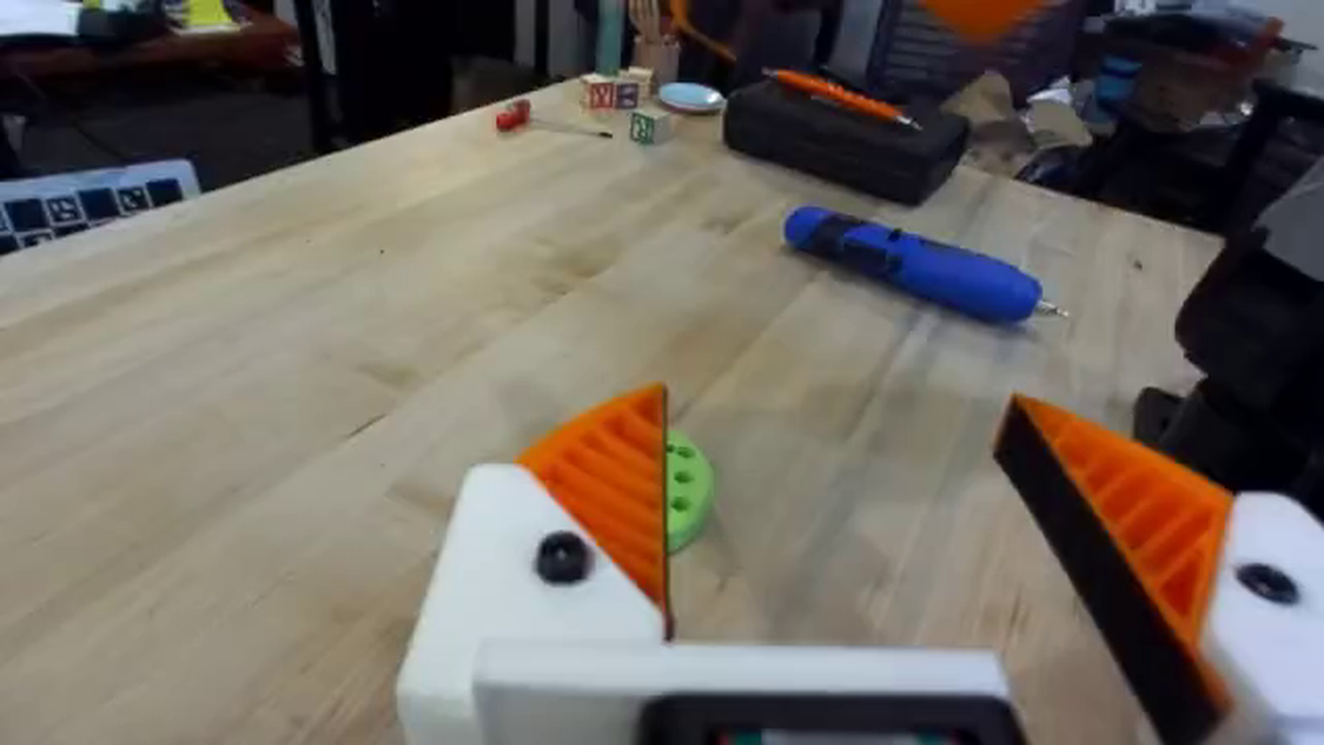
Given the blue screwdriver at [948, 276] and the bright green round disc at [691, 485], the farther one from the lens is the blue screwdriver.
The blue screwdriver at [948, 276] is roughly 1.6 inches across.
